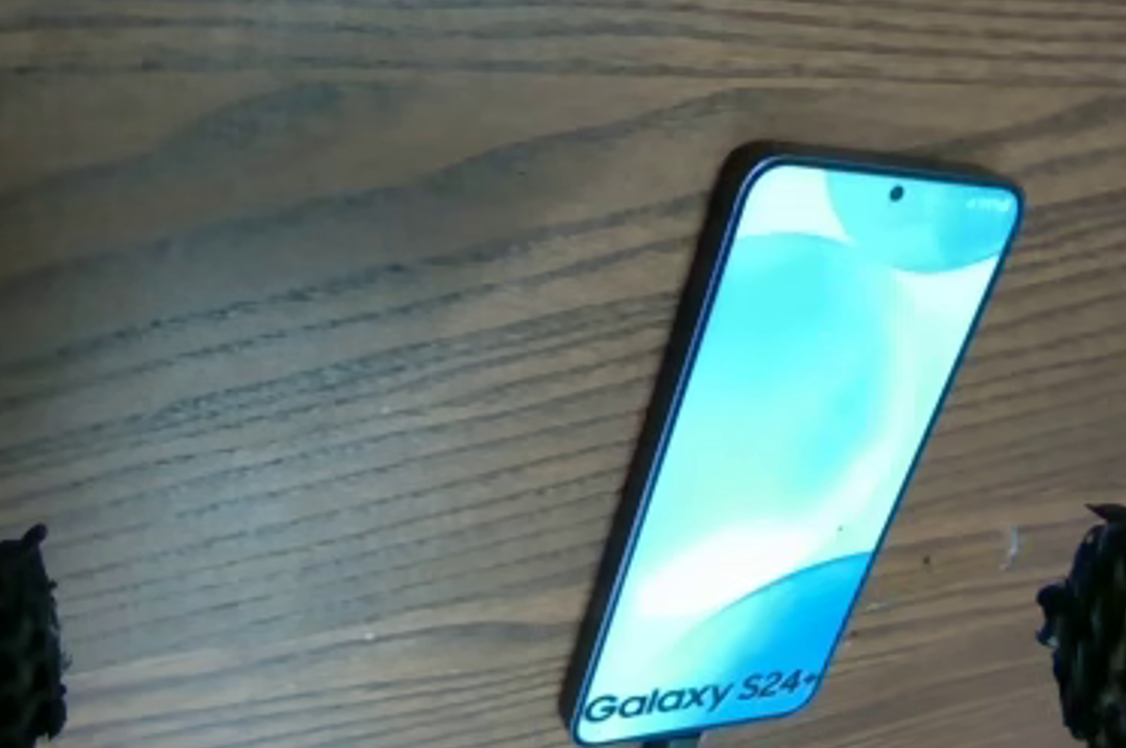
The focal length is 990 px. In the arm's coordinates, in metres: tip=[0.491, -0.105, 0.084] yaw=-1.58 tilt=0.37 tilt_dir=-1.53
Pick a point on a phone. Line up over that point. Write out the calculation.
Phone: pixel (852, 245)
Going straight down, the gripper lands at: (341, 238)
Error right in the image ≈ 0.104 m
Error up in the image ≈ -0.014 m
Image right, in the arm's axes = (cos(yaw), sin(yaw)) = (cos(-1.58), sin(-1.58)) = (-0.009, -1.000)
Image up, in the arm's axes = (-sin(yaw), cos(yaw)) = (1.000, -0.009)
Move = error right × image right + error up × image up = 0.104 × (-0.009, -1.000) + (-0.014) × (1.000, -0.009) = (-0.015, -0.104) m
Goal = tip + move = (0.491, -0.105) + (-0.015, -0.104) = (0.476, -0.209) m
Length of the move = √((-0.015)² + (-0.104)²) = 0.105 m
Lined up before moving (within 0.02 m)? 0.105 ≥ 0.02, so no
